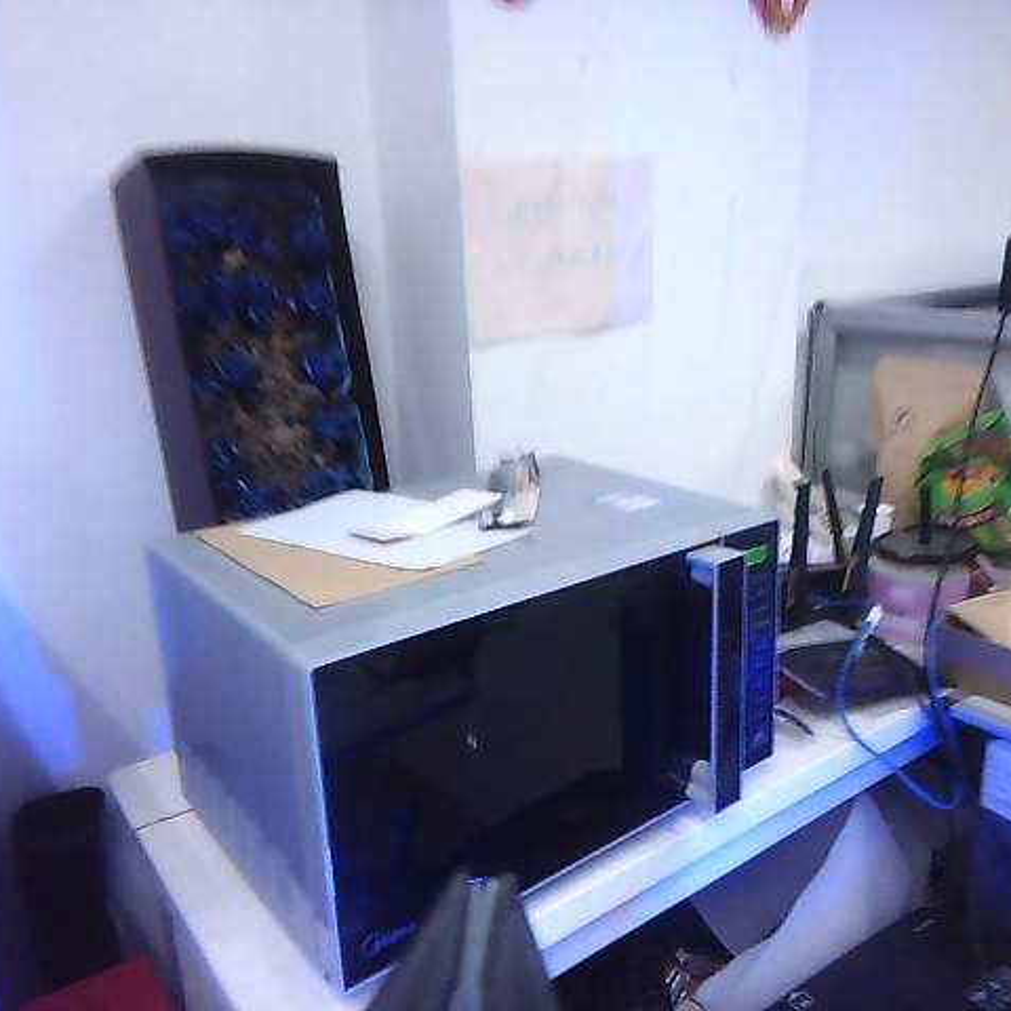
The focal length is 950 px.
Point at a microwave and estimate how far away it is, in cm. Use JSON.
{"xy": [500, 715], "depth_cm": 68.9}
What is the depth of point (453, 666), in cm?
65.0
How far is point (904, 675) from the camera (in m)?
1.074
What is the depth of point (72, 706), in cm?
111.5
